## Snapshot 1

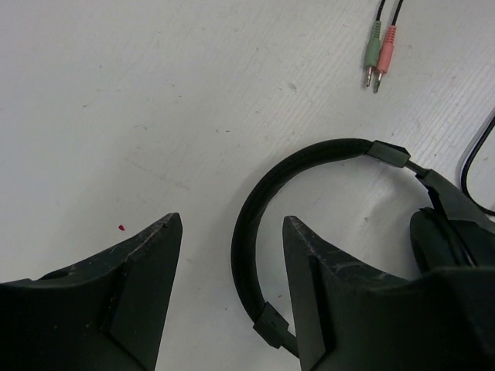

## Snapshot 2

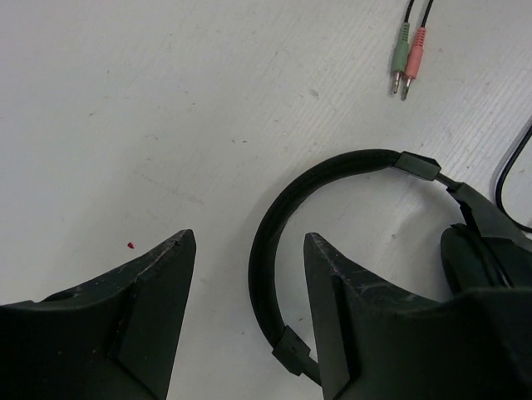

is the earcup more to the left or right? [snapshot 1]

right

